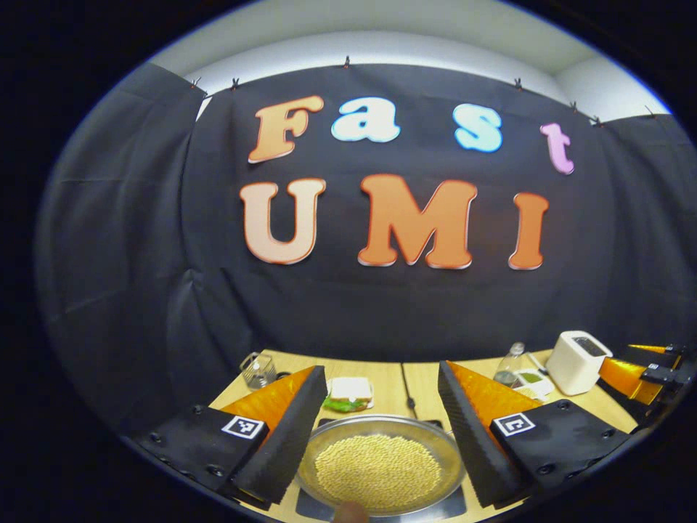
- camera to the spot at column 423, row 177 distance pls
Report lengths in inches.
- 21.7 inches.
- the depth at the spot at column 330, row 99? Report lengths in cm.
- 56.3 centimetres.
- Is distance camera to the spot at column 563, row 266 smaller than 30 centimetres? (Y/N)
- N.
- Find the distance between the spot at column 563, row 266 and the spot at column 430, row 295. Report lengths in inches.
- 19.1 inches.
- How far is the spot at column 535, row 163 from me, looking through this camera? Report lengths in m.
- 0.466 metres.
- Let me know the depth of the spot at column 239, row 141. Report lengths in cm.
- 63.7 centimetres.
